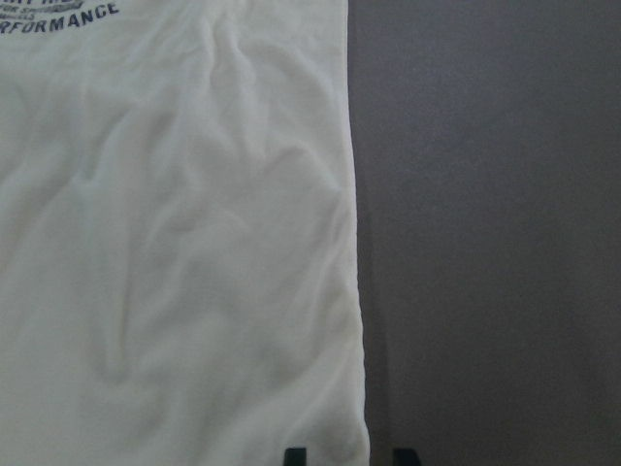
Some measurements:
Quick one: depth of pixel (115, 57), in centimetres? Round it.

22 cm.

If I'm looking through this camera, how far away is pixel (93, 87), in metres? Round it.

0.22 m.

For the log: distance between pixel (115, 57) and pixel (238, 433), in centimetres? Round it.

19 cm.

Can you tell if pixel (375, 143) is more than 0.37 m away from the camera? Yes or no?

No.

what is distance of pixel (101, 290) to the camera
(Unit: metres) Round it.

0.18 m.

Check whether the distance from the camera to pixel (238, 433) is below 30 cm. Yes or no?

Yes.

